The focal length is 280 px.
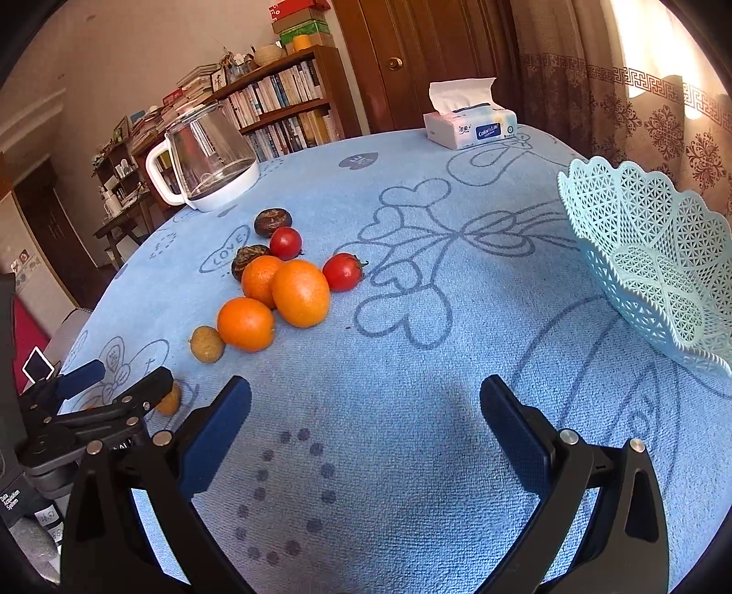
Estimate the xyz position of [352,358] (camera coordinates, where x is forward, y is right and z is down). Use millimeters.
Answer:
(160, -6, 34)

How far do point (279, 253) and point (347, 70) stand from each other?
1339 millimetres

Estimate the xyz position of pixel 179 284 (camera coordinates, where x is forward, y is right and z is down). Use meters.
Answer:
(0.277, -0.213, -0.017)

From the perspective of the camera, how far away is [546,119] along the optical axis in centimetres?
68.4

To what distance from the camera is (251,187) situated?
457mm

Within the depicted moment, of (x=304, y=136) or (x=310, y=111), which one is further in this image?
(x=304, y=136)

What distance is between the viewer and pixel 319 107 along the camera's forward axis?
3.434 ft

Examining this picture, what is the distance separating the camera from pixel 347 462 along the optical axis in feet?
0.387

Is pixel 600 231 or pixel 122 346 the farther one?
pixel 122 346

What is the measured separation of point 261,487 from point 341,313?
0.120m

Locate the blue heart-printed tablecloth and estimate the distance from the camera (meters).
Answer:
(411, 347), 0.155 meters

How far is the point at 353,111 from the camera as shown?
115.8cm

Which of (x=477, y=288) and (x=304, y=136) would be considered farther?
(x=304, y=136)

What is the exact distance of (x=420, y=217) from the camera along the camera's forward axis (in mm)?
241

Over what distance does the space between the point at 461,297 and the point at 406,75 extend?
1349mm

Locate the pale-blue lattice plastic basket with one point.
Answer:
(649, 270)

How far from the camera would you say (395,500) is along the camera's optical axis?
100 millimetres

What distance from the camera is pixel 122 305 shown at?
0.941 feet

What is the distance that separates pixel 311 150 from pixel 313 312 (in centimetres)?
45.8
